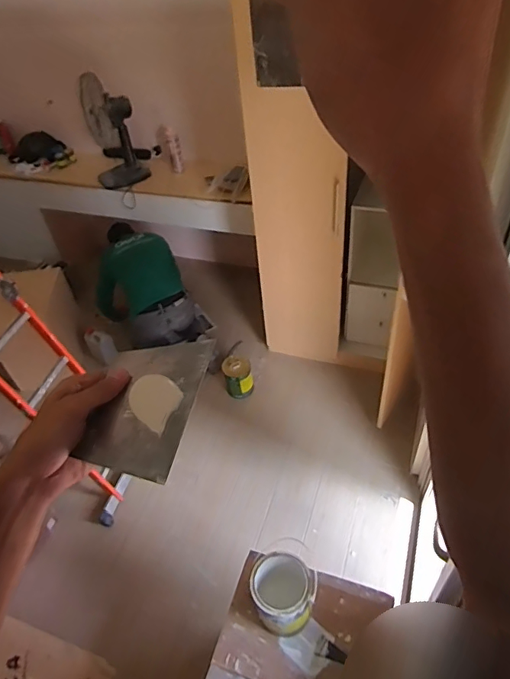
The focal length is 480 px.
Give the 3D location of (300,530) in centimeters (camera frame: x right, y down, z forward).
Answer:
(19.8, 83.3, 209.5)

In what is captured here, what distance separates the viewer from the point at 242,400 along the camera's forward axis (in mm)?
2623

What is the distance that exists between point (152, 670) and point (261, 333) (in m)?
1.74

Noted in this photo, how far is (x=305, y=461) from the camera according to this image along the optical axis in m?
2.32

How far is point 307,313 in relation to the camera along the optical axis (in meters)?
2.60

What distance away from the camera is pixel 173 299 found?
103.25 inches

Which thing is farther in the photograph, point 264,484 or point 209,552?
point 264,484

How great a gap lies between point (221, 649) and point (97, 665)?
0.80 m

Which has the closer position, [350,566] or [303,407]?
[350,566]

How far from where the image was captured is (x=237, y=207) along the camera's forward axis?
273.2 cm

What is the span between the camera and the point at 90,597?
203.7cm

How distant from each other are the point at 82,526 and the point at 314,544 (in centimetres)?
105.1

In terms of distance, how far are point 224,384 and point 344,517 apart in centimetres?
92.6

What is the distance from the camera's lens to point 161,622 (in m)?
1.90

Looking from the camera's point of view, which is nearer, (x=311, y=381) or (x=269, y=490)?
(x=269, y=490)

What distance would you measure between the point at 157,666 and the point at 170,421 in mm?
1795

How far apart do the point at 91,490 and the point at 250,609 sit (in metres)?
1.14

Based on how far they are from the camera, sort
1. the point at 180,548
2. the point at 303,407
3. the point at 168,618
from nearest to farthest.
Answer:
1. the point at 168,618
2. the point at 180,548
3. the point at 303,407

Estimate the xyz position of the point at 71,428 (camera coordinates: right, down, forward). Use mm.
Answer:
(-149, 72, 391)

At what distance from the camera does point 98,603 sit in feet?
6.62

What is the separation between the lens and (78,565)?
6.953 ft

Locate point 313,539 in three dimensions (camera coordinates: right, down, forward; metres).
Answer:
(0.251, 0.860, 2.065)

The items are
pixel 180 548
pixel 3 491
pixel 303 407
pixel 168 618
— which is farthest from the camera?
pixel 303 407
